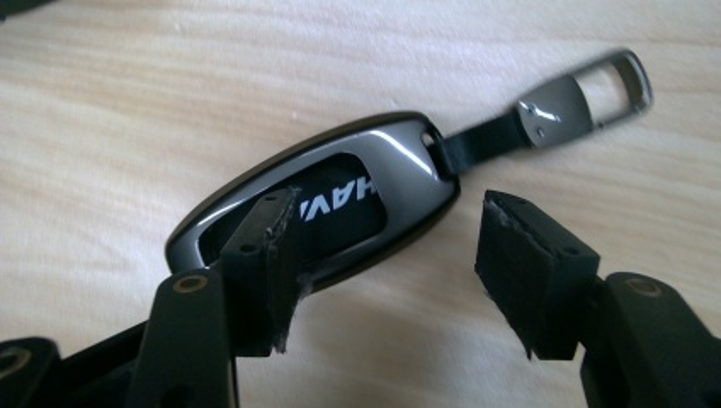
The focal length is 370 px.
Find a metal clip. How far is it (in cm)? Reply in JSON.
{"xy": [551, 107], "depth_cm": 10.7}
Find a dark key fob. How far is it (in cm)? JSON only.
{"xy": [376, 194], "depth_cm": 8.9}
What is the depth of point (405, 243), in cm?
9.3
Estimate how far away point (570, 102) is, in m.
0.107
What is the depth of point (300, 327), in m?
0.122
